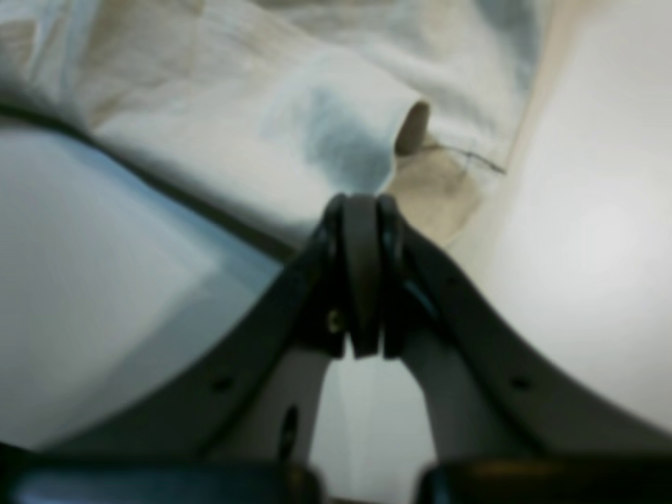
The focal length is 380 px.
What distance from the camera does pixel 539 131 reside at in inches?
6.62

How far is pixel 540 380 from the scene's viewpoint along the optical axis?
0.06 meters

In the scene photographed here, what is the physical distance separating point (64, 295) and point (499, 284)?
18.5 cm

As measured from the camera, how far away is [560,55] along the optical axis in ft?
0.57

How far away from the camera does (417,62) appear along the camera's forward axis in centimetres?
16.8

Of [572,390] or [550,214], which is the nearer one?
[572,390]

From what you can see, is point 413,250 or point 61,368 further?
point 61,368

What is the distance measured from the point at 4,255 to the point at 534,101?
0.24 meters

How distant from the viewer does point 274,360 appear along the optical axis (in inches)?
2.51

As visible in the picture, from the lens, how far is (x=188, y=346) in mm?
165

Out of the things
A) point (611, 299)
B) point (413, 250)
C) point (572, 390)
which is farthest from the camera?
point (611, 299)

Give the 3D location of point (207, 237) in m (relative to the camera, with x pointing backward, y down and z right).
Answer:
(-0.173, -0.006, -0.055)

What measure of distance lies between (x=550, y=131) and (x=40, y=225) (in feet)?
0.76

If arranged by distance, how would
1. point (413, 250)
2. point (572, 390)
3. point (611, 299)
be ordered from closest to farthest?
point (572, 390)
point (413, 250)
point (611, 299)

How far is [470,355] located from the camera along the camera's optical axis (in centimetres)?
6.1

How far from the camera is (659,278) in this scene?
15.3 centimetres

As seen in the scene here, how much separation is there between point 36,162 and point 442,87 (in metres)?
0.18

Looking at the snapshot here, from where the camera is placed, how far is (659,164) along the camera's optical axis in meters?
0.16

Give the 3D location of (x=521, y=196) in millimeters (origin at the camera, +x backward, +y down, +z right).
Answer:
(-164, -25, 83)

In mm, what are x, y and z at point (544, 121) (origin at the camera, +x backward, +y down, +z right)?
(-169, -61, 97)

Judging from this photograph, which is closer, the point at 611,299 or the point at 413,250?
the point at 413,250

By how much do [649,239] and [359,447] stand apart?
6.08 inches
